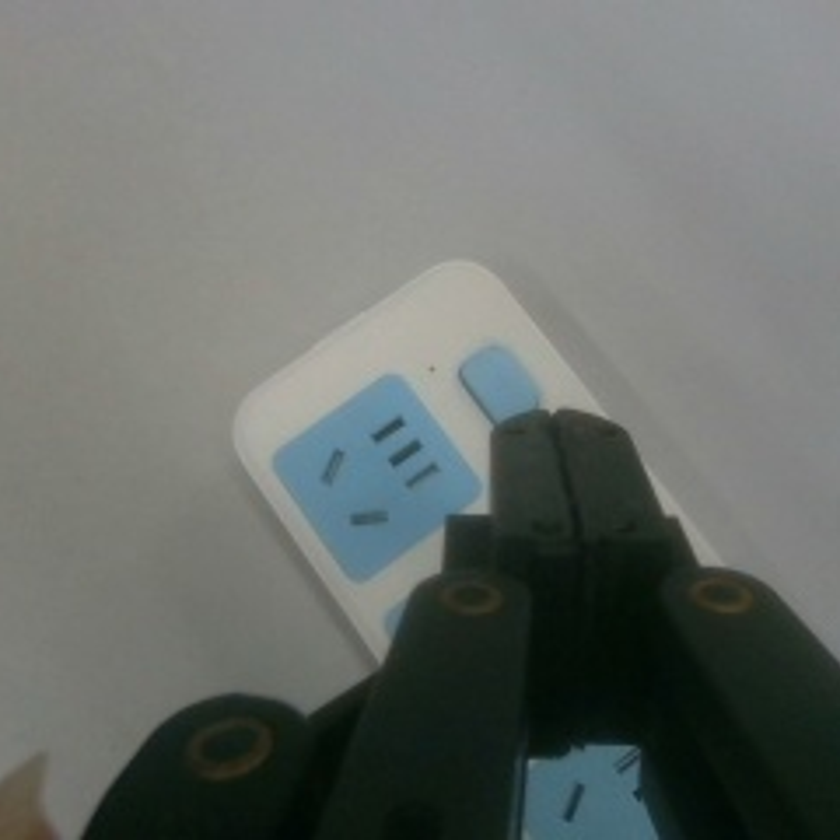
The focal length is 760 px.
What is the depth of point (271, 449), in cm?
16.4
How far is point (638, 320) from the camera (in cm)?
20.1
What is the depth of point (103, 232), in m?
0.203
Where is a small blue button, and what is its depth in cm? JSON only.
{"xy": [498, 376], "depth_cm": 16.8}
